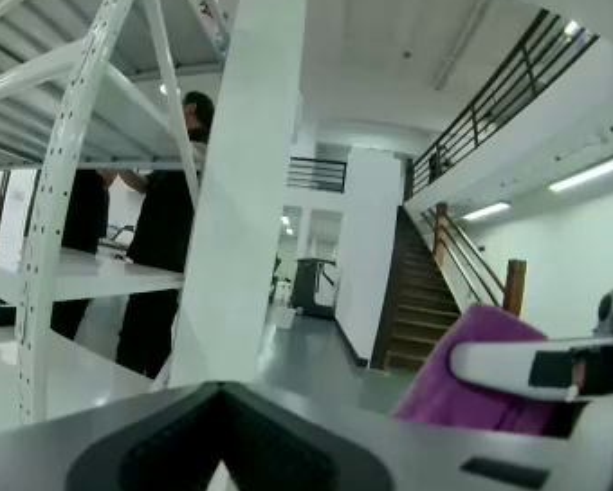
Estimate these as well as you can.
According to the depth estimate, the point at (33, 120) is 511 millimetres from the camera.
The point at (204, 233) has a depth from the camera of 708 millimetres.
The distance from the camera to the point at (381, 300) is 2932 millimetres.
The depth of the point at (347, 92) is 5994 millimetres.
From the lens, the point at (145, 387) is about 729 millimetres away.
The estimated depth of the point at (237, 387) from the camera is 96 millimetres.
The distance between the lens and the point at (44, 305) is 261 millimetres.
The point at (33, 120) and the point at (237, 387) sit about 991 millimetres from each other.
